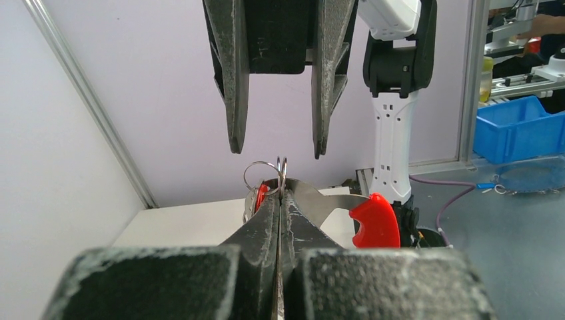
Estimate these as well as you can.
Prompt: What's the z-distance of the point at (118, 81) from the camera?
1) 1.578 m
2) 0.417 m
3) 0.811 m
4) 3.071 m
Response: 3) 0.811 m

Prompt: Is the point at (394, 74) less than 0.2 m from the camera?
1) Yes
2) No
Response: 2) No

